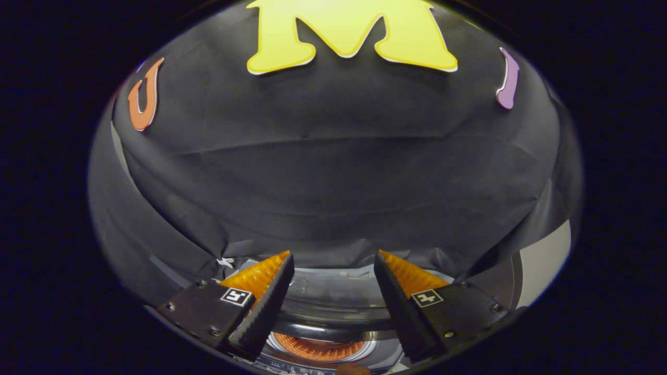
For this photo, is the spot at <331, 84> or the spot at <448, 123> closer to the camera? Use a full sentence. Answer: Of the spot at <331, 84> and the spot at <448, 123>, the camera is closer to the spot at <331, 84>.
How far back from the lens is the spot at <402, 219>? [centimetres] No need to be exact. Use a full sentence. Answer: The picture puts the spot at <402, 219> at a depth of 43 cm.
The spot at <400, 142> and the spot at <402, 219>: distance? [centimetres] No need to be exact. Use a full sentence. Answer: Measured in 3D, the distance from the spot at <400, 142> to the spot at <402, 219> is 25 cm.
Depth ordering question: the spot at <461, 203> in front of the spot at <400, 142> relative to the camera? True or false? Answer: False.
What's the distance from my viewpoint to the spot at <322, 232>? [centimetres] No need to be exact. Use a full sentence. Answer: The picture puts the spot at <322, 232> at a depth of 45 cm.
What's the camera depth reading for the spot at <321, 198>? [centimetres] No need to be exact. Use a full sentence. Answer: The distance between the lens and the spot at <321, 198> is 39 cm.
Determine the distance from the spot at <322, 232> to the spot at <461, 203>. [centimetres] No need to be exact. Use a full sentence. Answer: Measured point to point, the spot at <322, 232> and the spot at <461, 203> are 42 cm apart.
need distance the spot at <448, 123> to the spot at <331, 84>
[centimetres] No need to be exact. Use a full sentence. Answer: The vector from the spot at <448, 123> to the spot at <331, 84> has a length of 23 cm.
